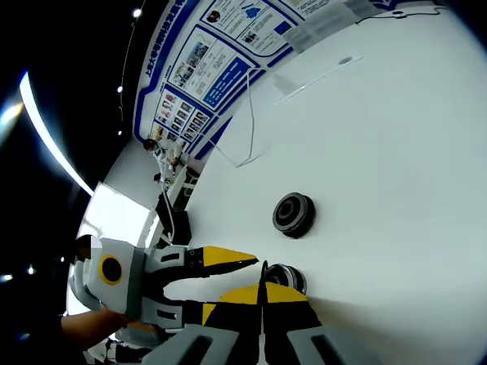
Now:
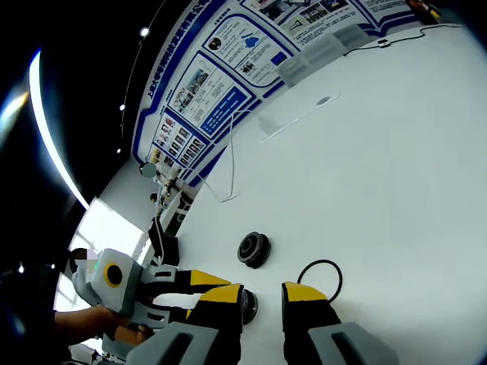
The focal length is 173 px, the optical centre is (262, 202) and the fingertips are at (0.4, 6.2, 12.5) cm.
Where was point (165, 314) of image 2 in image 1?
[177, 310]
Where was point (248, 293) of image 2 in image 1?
[294, 271]
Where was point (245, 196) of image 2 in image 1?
[266, 157]
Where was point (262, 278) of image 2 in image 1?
[308, 250]
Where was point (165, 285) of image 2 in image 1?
[174, 270]
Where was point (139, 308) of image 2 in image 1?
[147, 305]
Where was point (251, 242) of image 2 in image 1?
[293, 205]
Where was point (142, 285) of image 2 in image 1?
[148, 275]
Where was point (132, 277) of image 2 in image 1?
[134, 269]
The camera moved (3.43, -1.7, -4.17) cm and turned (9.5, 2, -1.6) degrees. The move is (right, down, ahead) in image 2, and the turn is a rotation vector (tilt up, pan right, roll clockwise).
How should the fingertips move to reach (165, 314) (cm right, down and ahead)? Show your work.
In image 1: (177, 310)
Lens distortion: too large to triangulate
Depth by eye ≈ 13.2 cm
Right of the camera ≈ -10.2 cm
Down from the camera ≈ 11.7 cm
Offset = (right, down, depth) - fingertips = (-10.2, 11.7, 13.2) - (0.4, 6.2, 12.5) = (-10.6, 5.5, 0.7) cm
Between the fingers? no
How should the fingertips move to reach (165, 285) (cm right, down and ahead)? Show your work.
In image 1: (174, 270)
Lens distortion: too large to triangulate
Depth by eye ≈ 16.2 cm
Right of the camera ≈ -11.3 cm
Down from the camera ≈ 9.6 cm
Offset = (right, down, depth) - fingertips = (-11.3, 9.6, 16.2) - (0.4, 6.2, 12.5) = (-11.7, 3.4, 3.7) cm
Between the fingers? no
